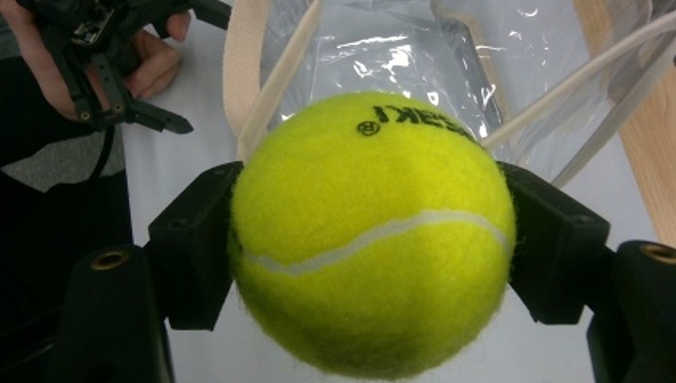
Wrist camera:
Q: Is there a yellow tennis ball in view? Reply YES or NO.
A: YES.
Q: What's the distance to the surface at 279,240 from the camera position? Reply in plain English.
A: 6.8 centimeters, roughly.
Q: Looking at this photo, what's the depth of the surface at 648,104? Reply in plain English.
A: 35.8 centimeters from the camera.
